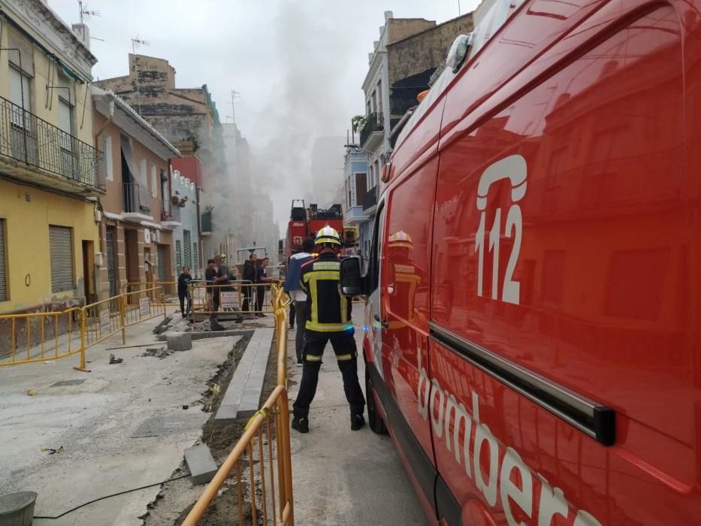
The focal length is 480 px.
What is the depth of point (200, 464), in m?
3.656
